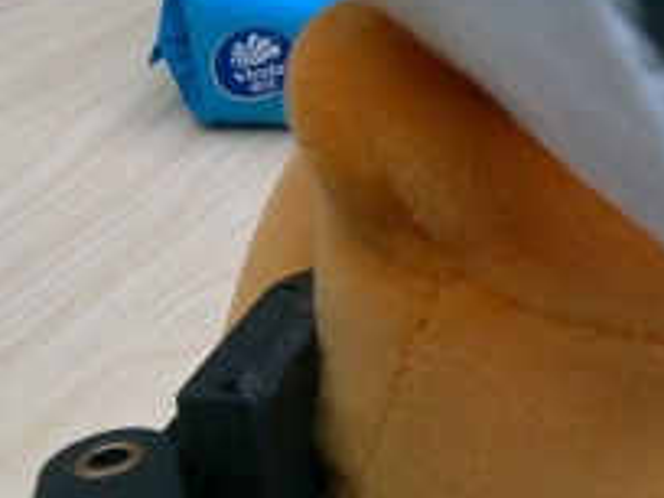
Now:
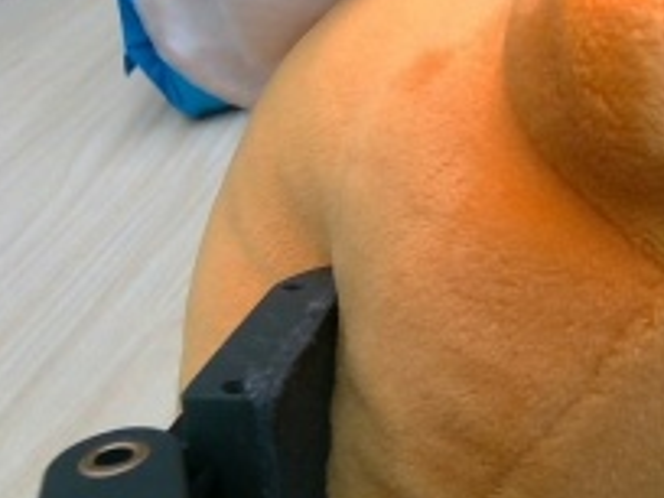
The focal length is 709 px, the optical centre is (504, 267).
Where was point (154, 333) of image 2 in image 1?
[122, 361]
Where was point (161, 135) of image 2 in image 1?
[165, 133]
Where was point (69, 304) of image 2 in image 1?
[29, 300]
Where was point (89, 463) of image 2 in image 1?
on the gripper
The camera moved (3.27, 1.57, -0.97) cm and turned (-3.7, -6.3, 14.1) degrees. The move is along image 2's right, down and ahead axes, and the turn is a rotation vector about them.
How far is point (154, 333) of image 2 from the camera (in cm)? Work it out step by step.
Match in image 1: (122, 361)
Lens distortion: small
With the camera's turn undone = (122, 361) rotated by (3.7, 6.3, -14.1) degrees = (246, 387)
Shift in x = 246 − 154 = 92 px
Pixels from centre = 246 − 504 = -258 px
Depth = (focal length × move right − pixels from centre × move ahead) / shift = (709 × 3.27 − (-258) × (-0.97)) / 92 = (2318.43 − 250.26) / 92 = 2068.17 / 92 = 22.5 cm
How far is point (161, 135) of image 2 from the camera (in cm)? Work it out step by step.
Match in image 1: (165, 133)
Lens distortion: small
With the camera's turn undone = (165, 133) rotated by (3.7, 6.3, -14.1) degrees = (226, 168)
Shift in x = 226 − 161 = 65 px
Pixels from centre = 226 − 504 = -278 px
Depth = (focal length × move right − pixels from centre × move ahead) / shift = (709 × 3.27 − (-278) × (-0.97)) / 65 = (2318.43 − 269.66) / 65 = 2048.77 / 65 = 31.5 cm
